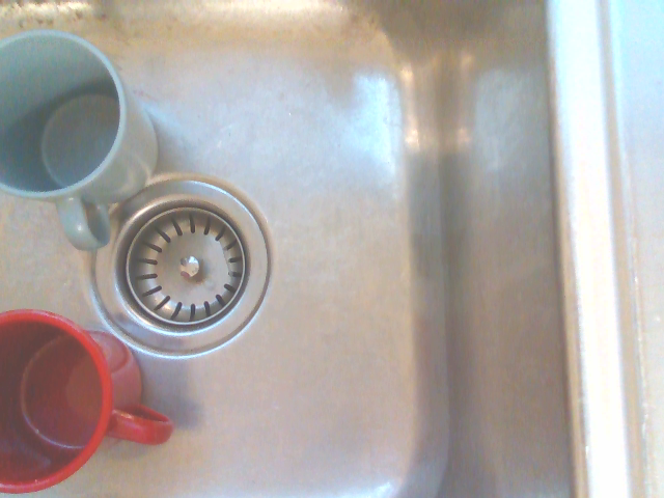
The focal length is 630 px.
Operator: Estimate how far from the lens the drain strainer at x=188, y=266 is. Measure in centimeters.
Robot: Approximately 41.5 centimeters.
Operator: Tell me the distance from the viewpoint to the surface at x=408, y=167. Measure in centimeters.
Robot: Approximately 40.6 centimeters.
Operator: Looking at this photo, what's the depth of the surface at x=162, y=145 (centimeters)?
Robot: Approximately 41.3 centimeters.
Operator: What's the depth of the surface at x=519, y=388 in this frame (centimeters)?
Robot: Approximately 26.2 centimeters.
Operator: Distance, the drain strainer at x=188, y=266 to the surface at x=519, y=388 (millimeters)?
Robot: Approximately 235 millimeters.
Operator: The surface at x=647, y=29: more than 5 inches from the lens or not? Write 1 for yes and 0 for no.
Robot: 1
